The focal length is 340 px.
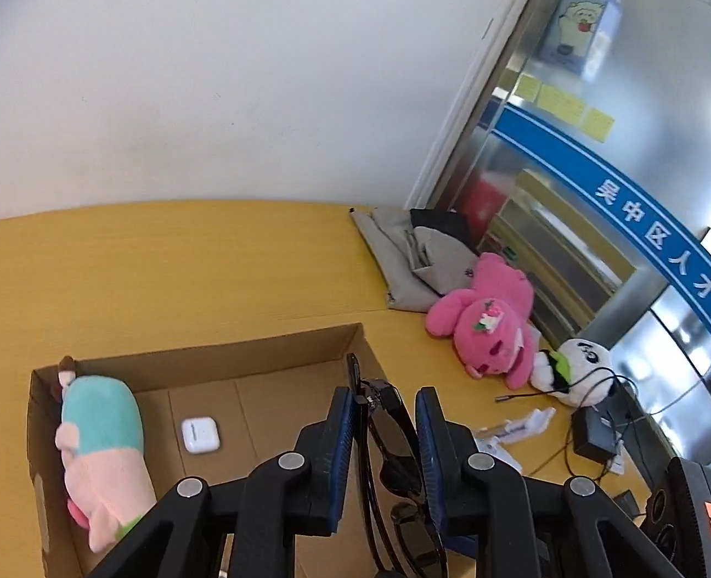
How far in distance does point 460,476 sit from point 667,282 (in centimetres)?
76.6

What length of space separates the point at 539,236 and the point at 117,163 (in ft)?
3.45

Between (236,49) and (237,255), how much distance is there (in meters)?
0.43

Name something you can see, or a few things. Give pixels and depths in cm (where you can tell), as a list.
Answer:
- pink plush (483, 325): 53.1 cm
- panda plush (581, 371): 54.4 cm
- pig plush (105, 443)
- cardboard box (256, 363): 42.9 cm
- yellow table (140, 270): 52.2 cm

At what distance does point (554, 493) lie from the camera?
0.06 meters

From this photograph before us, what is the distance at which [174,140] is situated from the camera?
2.013 ft

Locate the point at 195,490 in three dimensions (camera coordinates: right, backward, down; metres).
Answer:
(-0.039, -0.063, 0.047)

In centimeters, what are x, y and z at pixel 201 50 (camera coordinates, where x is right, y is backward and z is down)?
(-31.8, -49.8, -47.8)

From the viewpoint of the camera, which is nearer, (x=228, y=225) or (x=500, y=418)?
(x=500, y=418)

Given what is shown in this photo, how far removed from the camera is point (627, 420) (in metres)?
0.54

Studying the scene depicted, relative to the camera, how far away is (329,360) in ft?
1.67

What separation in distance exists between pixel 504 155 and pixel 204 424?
968 millimetres

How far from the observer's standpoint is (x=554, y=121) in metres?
0.69

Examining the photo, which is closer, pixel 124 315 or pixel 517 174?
pixel 124 315

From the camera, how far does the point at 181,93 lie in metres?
0.55

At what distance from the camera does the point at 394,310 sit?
2.164 ft

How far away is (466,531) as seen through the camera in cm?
6.0

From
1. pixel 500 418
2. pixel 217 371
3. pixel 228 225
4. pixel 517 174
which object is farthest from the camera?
pixel 517 174
